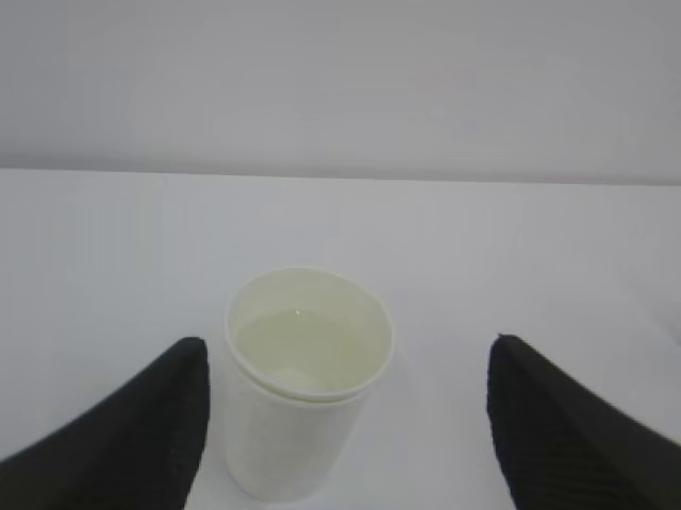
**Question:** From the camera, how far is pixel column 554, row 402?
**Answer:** around 86mm

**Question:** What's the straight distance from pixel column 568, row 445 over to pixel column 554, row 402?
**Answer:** around 8mm

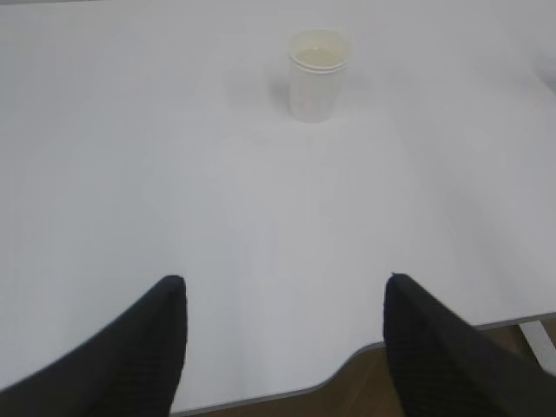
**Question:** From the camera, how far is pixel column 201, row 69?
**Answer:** around 551mm

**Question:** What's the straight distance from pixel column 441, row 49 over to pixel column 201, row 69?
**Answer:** around 339mm

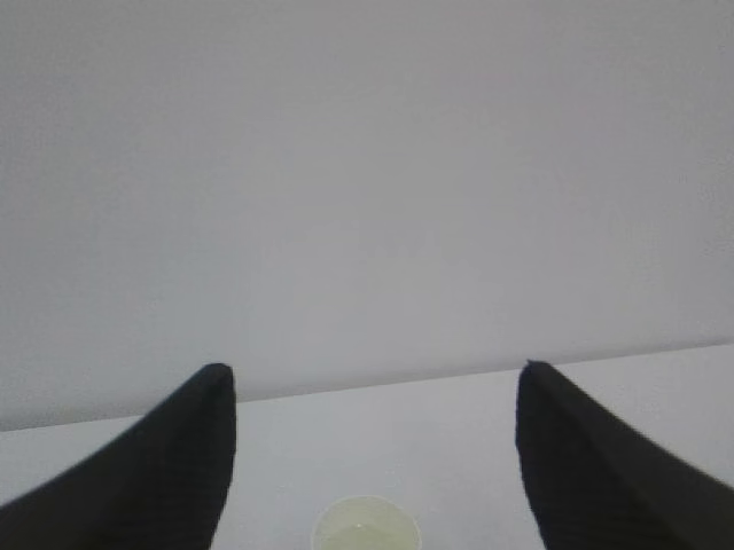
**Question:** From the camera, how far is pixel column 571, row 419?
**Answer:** around 92mm

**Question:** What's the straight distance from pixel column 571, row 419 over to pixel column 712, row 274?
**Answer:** around 754mm

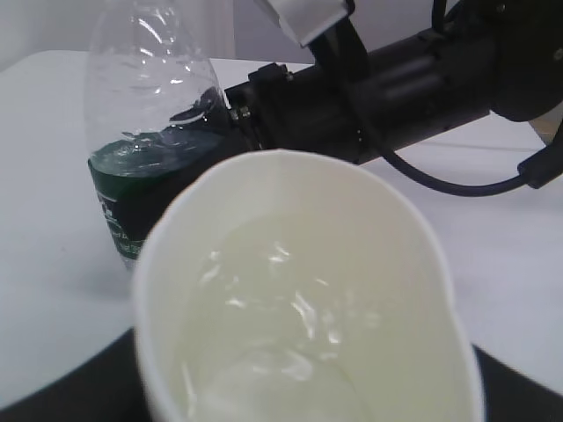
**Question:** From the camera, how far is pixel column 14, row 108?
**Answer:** around 413mm

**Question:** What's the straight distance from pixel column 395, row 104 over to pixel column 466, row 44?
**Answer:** around 43mm

